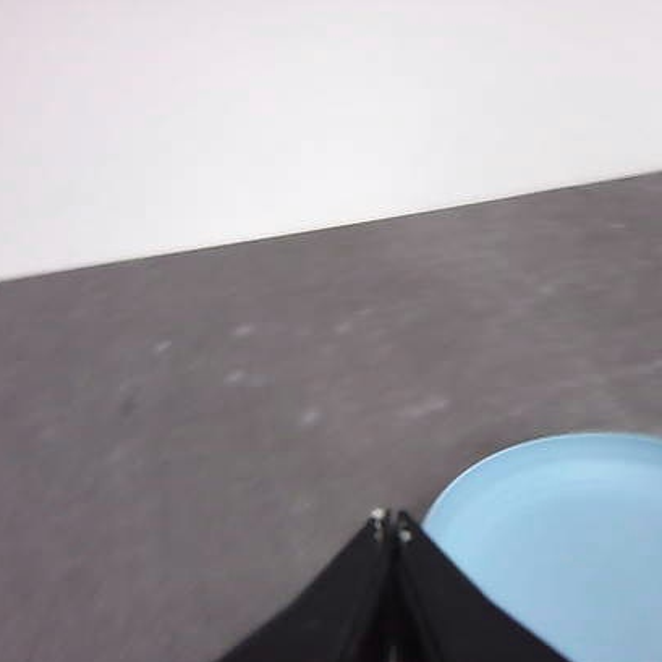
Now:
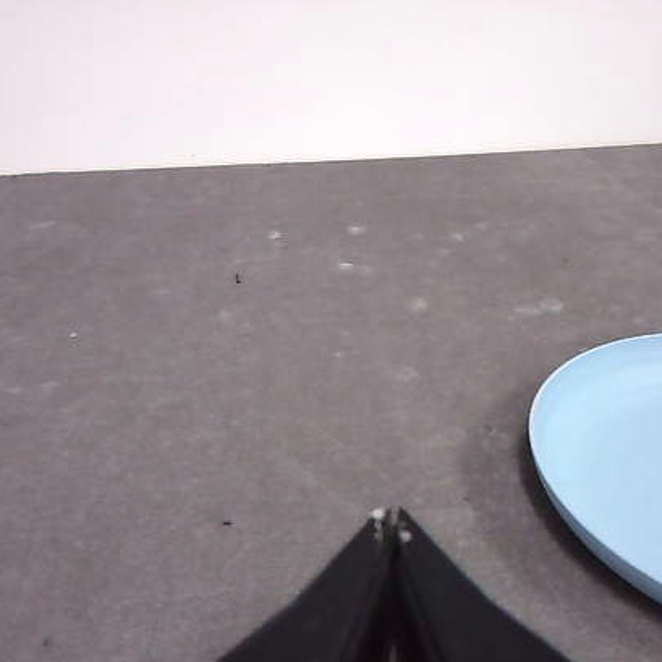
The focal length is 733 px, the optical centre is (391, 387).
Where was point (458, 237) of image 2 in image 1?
[344, 328]
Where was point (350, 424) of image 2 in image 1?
[251, 573]
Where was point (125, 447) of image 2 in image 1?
[27, 635]
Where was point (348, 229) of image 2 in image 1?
[236, 330]
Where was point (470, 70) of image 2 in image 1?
[339, 148]
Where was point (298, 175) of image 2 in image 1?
[182, 268]
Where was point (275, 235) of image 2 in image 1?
[163, 346]
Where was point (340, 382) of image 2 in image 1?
[238, 523]
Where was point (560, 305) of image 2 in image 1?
[443, 401]
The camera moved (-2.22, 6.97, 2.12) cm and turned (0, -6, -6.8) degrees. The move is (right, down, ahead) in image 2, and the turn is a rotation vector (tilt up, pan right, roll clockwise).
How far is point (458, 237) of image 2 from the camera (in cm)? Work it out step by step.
Match in image 1: (344, 328)
Lens distortion: small
Corrected for the turn = (344, 328) rotated by (0, 6, 6.8) degrees = (428, 327)
Parallax in y = 327 − 237 = 90 px
Pixels from centre = 327 − 387 = -60 px
Depth = (focal length × move down − pixels from centre × move ahead) / parallax = (733 × 6.97 − (-60) × 2.12) / 90 = (5109.01 − (-127.2)) / 90 = 5236.21 / 90 = 58.2 cm
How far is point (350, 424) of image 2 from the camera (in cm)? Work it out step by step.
Match in image 1: (251, 573)
Lens distortion: small
Corrected for the turn = (251, 573) rotated by (0, 6, 6.8) degrees = (309, 557)
Parallax in y = 557 − 424 = 133 px
Pixels from centre = 557 − 387 = 170 px
Depth = (focal length × move down − pixels from centre × move ahead) / parallax = (733 × 6.97 − 170 × 2.12) / 133 = (5109.01 − 360.4) / 133 = 4748.61 / 133 = 35.7 cm
